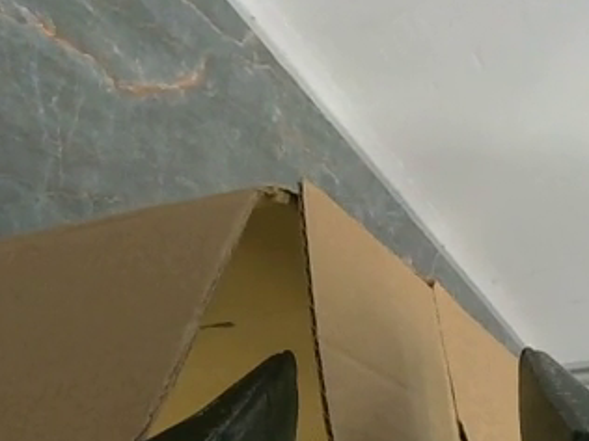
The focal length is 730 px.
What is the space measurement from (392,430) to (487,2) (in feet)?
1.340

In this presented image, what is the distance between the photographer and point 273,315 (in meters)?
0.188

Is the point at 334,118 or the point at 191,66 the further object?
the point at 334,118

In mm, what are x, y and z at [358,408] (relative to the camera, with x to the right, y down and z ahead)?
(11, 33, 128)

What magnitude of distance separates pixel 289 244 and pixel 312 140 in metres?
0.372

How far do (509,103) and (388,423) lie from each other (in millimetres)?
468

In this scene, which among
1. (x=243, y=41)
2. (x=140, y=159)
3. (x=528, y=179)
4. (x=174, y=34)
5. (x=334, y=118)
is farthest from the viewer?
(x=528, y=179)

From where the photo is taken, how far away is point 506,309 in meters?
0.850

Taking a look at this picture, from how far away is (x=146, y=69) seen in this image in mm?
390

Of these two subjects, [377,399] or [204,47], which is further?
[204,47]

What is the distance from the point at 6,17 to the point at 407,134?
350 mm

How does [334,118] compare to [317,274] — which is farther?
[334,118]

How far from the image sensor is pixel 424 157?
2.060 feet

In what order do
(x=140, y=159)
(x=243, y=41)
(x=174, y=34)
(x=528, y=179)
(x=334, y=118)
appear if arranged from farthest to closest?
(x=528, y=179), (x=334, y=118), (x=243, y=41), (x=174, y=34), (x=140, y=159)

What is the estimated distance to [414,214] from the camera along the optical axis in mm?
661

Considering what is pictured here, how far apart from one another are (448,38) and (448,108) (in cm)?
7.5

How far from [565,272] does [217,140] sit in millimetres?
496

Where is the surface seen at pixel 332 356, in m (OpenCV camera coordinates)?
(0.007, 0.024, 0.127)

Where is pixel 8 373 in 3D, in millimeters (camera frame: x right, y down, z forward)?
(-51, 28, 139)

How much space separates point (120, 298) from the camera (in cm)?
13.8

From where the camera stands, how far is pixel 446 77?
54.3cm

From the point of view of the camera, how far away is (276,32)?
1.670ft

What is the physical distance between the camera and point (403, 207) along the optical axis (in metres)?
0.641
